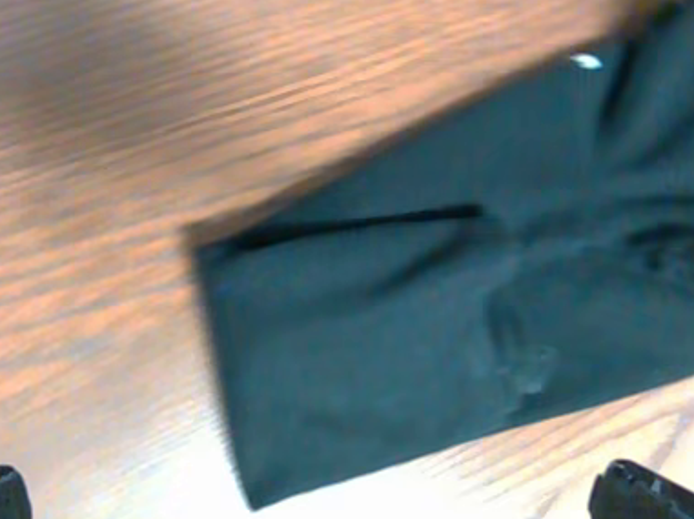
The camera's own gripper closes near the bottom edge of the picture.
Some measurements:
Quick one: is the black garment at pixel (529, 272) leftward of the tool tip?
No.

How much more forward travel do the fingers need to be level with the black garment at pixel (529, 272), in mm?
241 mm.

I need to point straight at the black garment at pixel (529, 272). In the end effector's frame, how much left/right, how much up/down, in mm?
Right: 126 mm, down: 72 mm.

